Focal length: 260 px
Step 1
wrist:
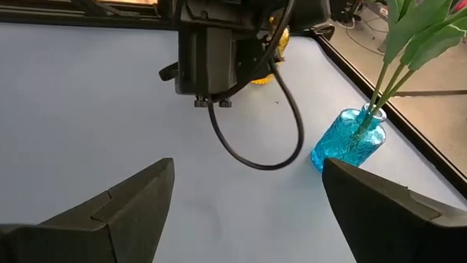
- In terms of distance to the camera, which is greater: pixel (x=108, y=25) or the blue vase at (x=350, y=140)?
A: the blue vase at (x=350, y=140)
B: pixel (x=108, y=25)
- B
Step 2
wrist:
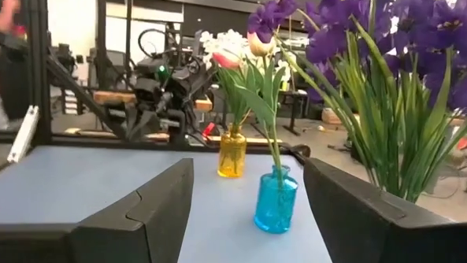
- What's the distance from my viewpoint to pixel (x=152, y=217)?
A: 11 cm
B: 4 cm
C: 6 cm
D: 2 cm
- C
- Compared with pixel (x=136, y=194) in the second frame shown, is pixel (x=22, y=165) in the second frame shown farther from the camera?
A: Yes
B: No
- A
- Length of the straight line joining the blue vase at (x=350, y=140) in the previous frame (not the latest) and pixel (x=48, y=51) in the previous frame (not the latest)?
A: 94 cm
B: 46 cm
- B
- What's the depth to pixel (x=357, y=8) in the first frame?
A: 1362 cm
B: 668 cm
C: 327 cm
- C
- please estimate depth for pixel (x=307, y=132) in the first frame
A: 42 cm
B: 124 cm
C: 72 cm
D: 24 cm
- A
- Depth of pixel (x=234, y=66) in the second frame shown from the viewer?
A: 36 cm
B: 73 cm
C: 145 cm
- A
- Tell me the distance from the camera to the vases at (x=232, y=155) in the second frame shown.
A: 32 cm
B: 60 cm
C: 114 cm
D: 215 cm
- B
